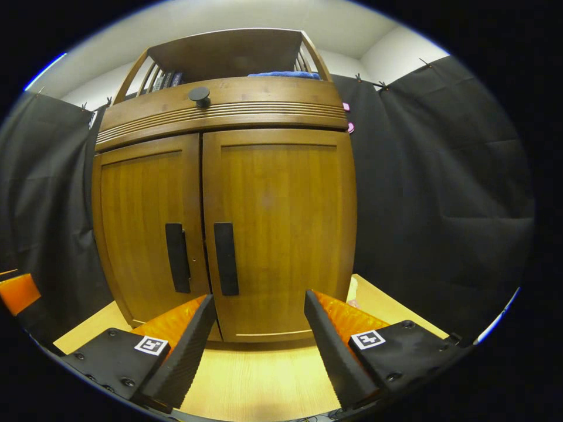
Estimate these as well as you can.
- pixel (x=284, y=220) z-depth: 316mm
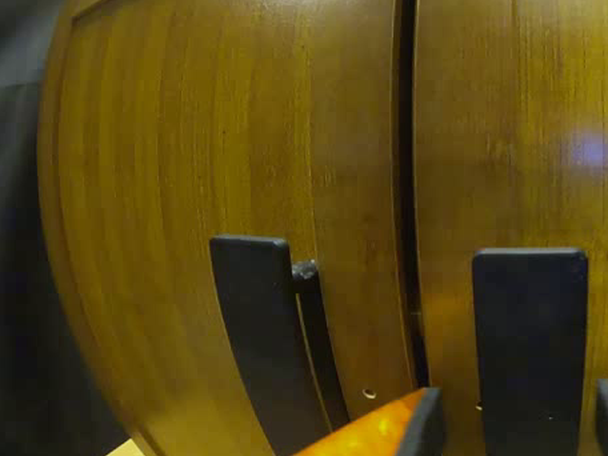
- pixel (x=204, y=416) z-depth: 241mm
